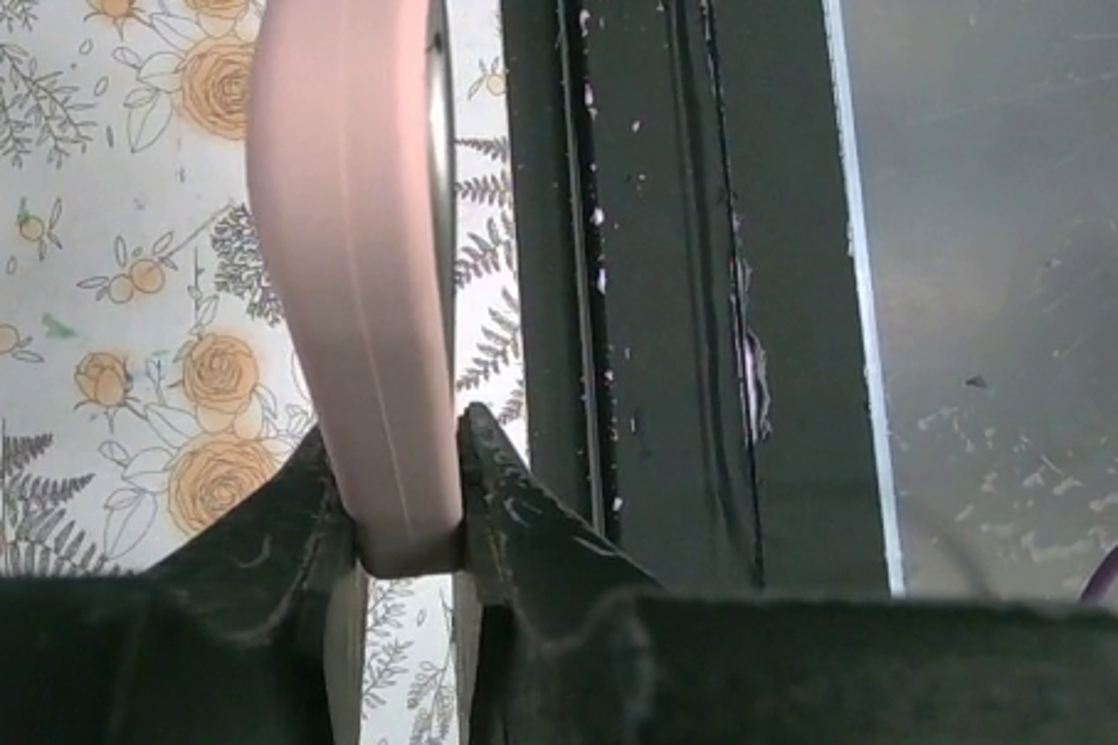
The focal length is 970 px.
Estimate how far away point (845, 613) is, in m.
0.034
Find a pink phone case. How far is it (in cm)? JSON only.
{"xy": [339, 87], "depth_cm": 6.8}
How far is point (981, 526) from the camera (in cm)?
41.3
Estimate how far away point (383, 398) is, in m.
0.083
